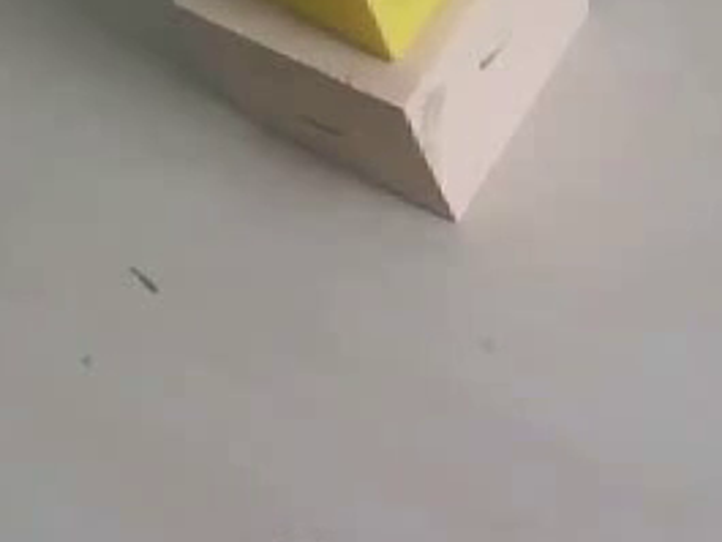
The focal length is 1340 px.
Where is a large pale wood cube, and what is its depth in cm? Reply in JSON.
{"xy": [423, 126], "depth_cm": 36.0}
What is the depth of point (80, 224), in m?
0.463
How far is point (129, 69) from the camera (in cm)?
47.8
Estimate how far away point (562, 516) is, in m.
0.380
